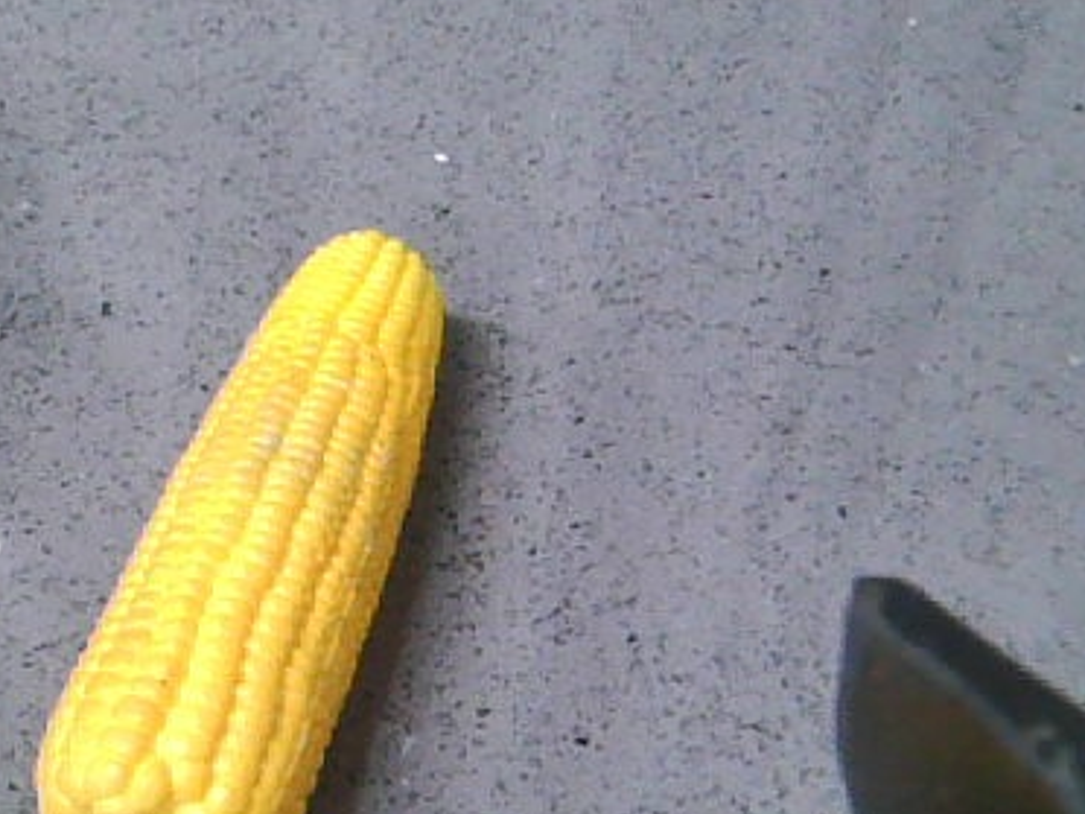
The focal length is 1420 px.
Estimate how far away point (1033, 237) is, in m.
0.391
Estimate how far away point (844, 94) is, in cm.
43.6
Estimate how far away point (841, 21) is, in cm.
46.3
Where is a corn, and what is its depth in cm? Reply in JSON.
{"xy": [208, 684], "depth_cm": 24.6}
